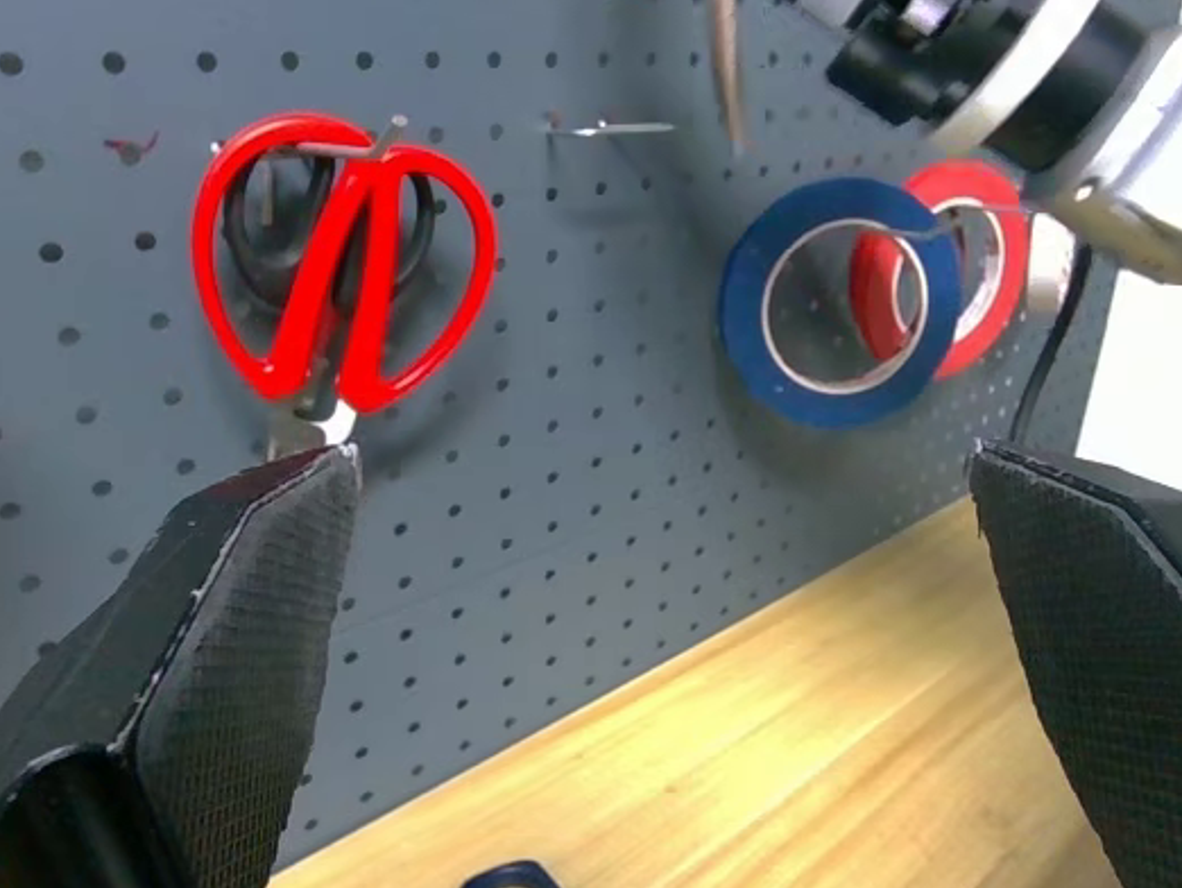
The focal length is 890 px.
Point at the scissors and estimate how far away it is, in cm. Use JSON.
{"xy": [320, 270], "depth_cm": 25.3}
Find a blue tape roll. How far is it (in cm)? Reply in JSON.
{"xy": [868, 202], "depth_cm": 39.4}
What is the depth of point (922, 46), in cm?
23.3
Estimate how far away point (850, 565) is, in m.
0.537
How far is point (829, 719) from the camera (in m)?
0.437
